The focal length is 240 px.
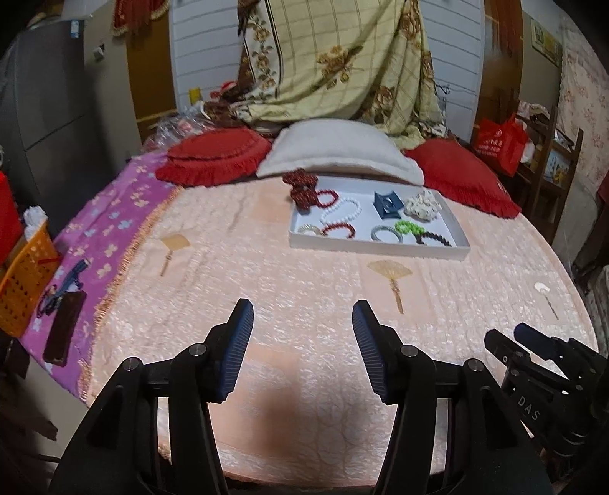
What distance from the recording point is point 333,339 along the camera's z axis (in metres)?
0.280

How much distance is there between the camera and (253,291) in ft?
1.095

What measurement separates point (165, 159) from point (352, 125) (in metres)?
0.663

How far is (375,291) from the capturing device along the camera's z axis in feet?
1.102

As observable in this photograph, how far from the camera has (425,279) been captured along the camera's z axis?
35.1cm

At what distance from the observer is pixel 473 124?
1.026 metres

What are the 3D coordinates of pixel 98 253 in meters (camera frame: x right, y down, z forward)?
(-0.465, 0.013, 0.386)

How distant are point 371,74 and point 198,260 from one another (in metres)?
0.971

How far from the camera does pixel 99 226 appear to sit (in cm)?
46.0

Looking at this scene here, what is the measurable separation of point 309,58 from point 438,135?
728mm

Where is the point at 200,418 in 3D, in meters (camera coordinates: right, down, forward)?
(-0.028, 0.045, 0.046)

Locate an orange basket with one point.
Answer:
[25,279]

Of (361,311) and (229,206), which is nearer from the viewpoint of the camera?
(361,311)

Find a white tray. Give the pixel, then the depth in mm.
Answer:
[376,248], 383 mm

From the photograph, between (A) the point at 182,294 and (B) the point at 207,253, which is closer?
(A) the point at 182,294

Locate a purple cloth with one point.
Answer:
(94,244)

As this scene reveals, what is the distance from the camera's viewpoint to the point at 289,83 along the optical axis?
0.901m

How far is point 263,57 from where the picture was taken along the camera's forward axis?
2.731 feet

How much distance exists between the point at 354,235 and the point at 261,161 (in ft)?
1.116

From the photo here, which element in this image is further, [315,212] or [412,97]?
[412,97]
